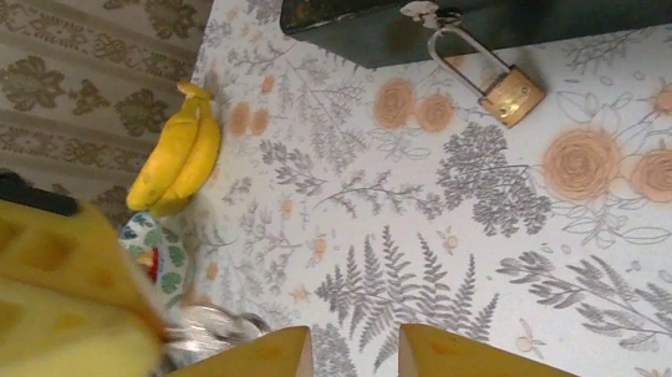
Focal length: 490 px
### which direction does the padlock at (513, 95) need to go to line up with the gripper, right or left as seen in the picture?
Left

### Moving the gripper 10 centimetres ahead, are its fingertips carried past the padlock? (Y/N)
N

